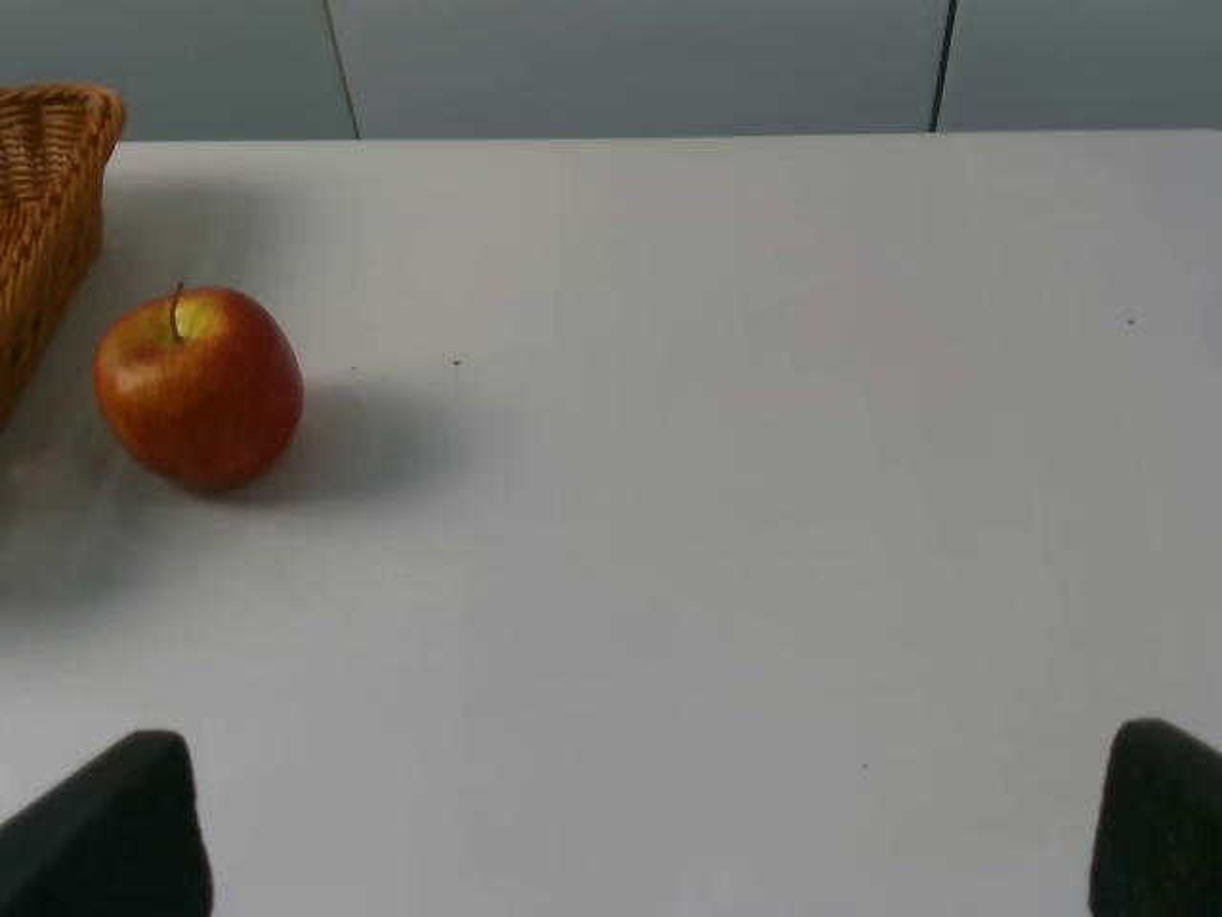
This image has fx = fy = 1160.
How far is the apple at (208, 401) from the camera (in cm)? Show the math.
True size ≈ 8.4 cm
Edges: (152, 302), (253, 480)
Size in the image = √((253 − 152)² + (480 − 302)²) = 205 px
Distance = focal length × true size ÷ size in the image = 1160 × 8.4 ÷ 205 = 47.5 cm
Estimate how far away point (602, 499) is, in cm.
49.4
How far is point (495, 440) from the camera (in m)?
0.519
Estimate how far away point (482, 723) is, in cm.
42.4
